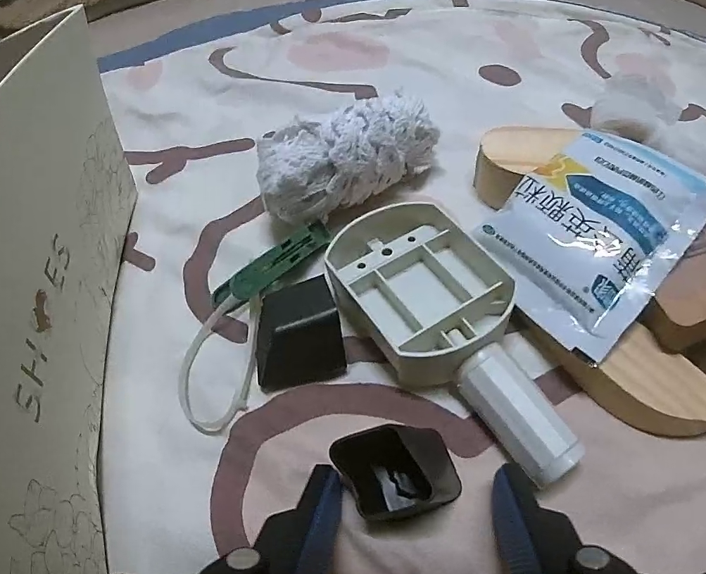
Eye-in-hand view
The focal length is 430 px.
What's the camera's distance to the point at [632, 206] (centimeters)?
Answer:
13.3
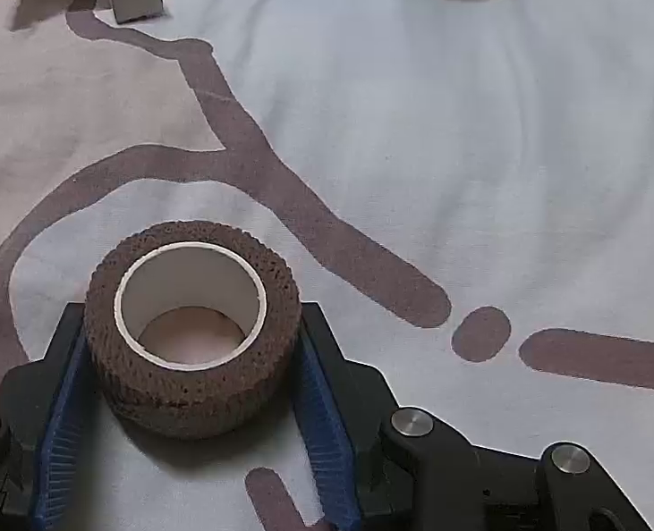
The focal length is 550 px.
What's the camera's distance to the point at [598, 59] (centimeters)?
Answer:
16.9
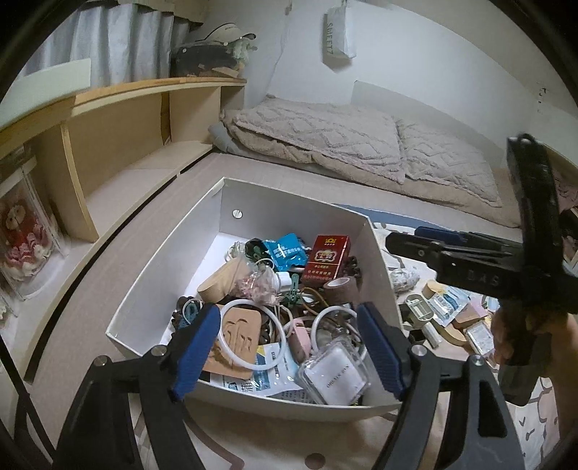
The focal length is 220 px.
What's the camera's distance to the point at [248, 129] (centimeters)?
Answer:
74.2
